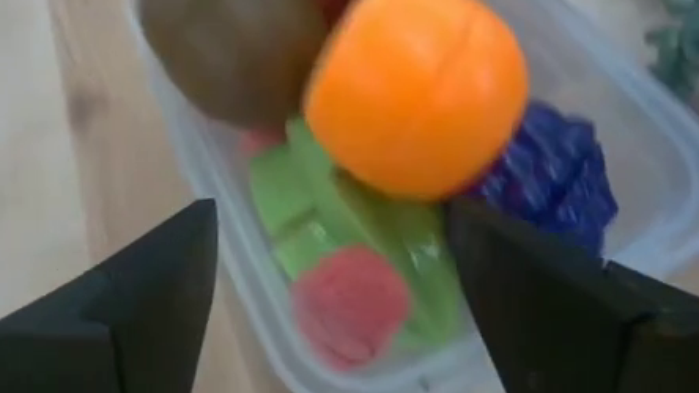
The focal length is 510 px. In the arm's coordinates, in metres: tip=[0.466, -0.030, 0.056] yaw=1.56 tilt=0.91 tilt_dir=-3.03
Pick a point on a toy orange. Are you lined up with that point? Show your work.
Toy orange: pixel (416, 93)
Going straight down, the gripper lands at: (343, 247)
Error right in the image ≈ 0.019 m
Error up in the image ≈ 0.021 m
Image right, in the arm's axes = (cos(yaw), sin(yaw)) = (cos(1.56), sin(1.56)) = (0.011, 1.000)
Image up, in the arm's axes = (-sin(yaw), cos(yaw)) = (-1.000, 0.011)
Move = error right * image right + error up * image up = 0.019 * (0.011, 1.000) + 0.021 * (-1.000, 0.011) = (-0.021, 0.019) m
Goal = tip + move = (0.466, -0.030) + (-0.021, 0.019) = (0.445, -0.011) m
Distance to move = sqrt((-0.021)^2 + 0.019^2) = 0.028 m
Lined up (within 0.02 m)? 0.028 >= 0.02, so no
